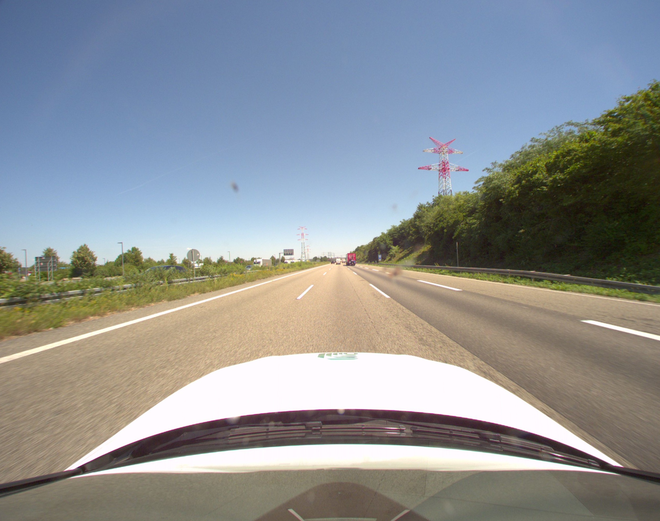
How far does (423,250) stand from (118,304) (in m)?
49.2

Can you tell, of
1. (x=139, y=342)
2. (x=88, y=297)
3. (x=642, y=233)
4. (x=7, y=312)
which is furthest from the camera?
(x=642, y=233)

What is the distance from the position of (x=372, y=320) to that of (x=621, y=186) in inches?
678

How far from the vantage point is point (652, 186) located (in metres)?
12.0

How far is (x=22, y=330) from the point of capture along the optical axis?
18.1 ft

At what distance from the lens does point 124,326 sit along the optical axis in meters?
6.11

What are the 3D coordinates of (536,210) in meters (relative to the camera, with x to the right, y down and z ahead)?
(15.32, -3.67, 18.74)

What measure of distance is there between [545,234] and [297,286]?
17176 millimetres

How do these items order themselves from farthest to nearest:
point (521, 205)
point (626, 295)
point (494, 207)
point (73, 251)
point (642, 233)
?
1. point (73, 251)
2. point (494, 207)
3. point (521, 205)
4. point (642, 233)
5. point (626, 295)

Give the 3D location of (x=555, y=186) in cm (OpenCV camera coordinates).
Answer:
(1468, -474, 1638)

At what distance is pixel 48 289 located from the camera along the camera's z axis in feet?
22.8

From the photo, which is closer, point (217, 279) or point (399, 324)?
point (399, 324)

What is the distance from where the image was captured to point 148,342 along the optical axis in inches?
188

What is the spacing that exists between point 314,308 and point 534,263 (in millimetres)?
17936

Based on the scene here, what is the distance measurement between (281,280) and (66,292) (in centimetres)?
1371

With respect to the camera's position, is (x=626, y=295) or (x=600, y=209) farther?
(x=600, y=209)

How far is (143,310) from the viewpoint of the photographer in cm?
813

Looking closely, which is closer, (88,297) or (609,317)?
(609,317)

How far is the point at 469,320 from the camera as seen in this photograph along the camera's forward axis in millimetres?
6047

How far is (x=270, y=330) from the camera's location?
218 inches

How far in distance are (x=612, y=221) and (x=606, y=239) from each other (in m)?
1.16

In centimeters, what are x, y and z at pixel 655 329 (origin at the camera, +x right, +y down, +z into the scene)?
(646, 139, 497)

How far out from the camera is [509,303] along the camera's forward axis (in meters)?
8.04
